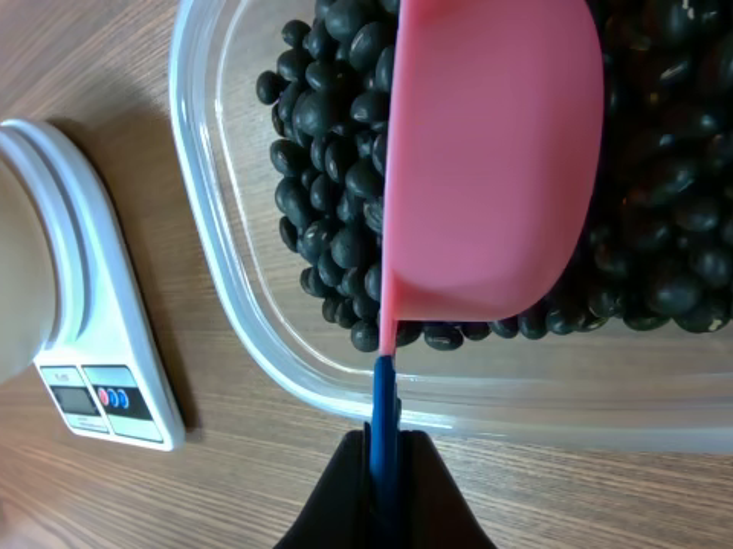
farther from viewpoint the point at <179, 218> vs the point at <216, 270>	point at <179, 218>
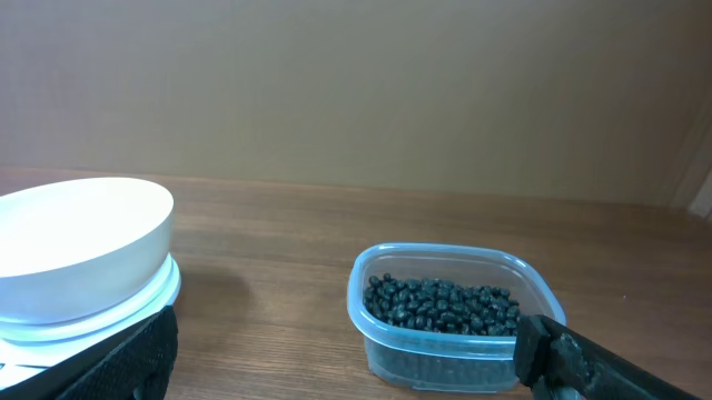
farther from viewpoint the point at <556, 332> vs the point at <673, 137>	point at <673, 137>
